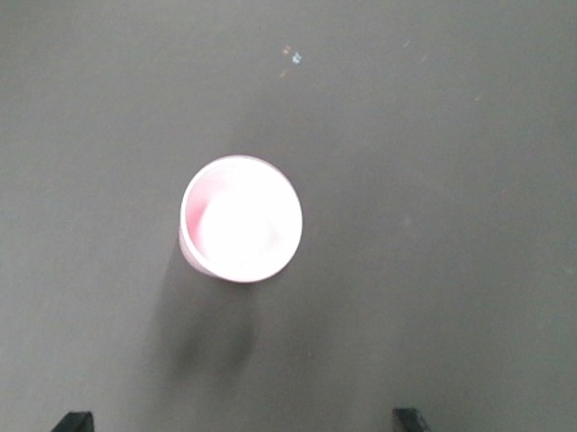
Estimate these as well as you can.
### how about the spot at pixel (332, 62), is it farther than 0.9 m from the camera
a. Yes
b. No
b

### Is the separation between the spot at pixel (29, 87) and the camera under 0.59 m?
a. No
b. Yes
b

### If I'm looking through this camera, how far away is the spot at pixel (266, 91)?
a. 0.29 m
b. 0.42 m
b

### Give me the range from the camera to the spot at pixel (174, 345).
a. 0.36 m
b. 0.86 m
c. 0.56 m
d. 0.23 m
a

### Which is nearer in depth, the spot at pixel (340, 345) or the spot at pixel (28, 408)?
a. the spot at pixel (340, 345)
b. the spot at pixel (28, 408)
b

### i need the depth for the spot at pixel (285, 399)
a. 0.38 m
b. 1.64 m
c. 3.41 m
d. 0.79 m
a

